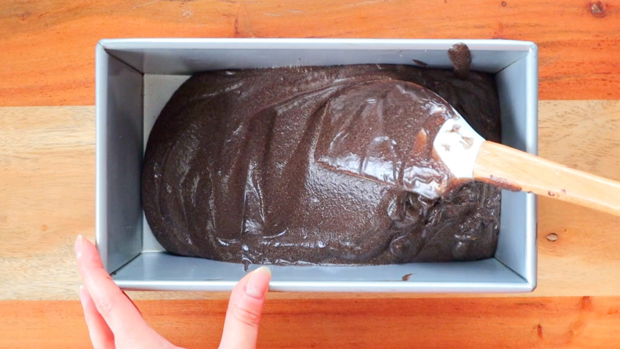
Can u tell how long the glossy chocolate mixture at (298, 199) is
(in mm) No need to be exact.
202 mm
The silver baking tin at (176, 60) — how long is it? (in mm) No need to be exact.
231 mm
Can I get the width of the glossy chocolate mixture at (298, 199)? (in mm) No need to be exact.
111 mm
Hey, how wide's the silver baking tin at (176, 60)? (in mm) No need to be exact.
131 mm
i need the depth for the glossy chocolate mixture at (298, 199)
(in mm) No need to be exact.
344 mm
